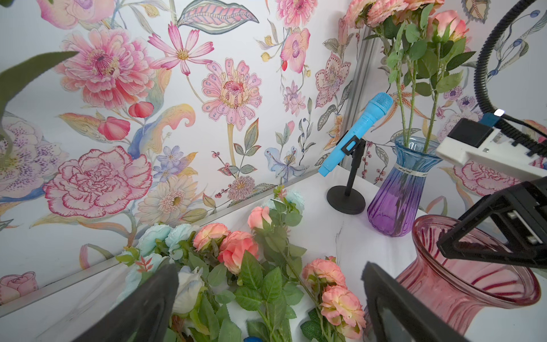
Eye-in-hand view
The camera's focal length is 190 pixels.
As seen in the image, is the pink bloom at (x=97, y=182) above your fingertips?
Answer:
Yes.
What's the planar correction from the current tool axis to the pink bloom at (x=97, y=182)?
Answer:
The gripper should go 314 mm left and 92 mm down.
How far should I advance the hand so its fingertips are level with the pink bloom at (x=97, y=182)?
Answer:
Estimated 236 mm.
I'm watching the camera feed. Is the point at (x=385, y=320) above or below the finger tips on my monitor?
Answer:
The point at (x=385, y=320) appears below the finger tips in the camera image.
